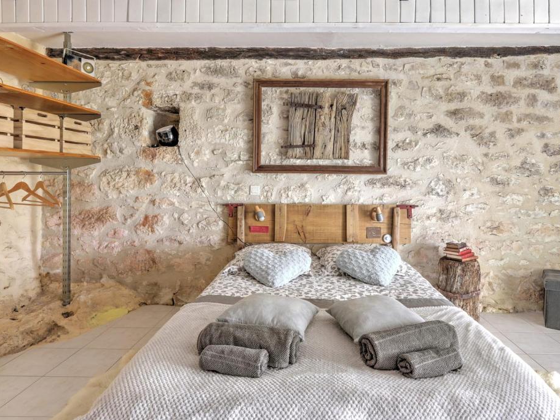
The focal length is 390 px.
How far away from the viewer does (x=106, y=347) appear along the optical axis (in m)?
2.68

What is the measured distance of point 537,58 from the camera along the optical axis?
10.5 feet

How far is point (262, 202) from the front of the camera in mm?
3418

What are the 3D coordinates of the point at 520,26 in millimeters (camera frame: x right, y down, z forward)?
(1697, -1294, 2677)

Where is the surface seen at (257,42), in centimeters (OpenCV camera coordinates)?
(-18, -139, 322)

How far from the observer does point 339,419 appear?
1137 mm

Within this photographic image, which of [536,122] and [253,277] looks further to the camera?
[536,122]

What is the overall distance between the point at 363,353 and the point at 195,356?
640mm

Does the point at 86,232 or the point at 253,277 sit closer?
the point at 253,277

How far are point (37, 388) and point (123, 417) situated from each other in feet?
4.46

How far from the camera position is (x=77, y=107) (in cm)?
298

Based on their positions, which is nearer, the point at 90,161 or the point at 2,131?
the point at 2,131

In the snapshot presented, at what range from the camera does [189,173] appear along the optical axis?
11.3 feet

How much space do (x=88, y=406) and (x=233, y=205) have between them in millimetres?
1862

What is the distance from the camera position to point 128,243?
3510mm

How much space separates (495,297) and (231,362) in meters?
2.83

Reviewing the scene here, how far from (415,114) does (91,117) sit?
2767 millimetres

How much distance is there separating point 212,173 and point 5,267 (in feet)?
5.94

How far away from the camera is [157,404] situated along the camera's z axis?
1200 mm

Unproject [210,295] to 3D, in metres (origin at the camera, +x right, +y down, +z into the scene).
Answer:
(-0.40, 0.49, 2.25)

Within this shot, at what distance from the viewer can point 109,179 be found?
3478mm
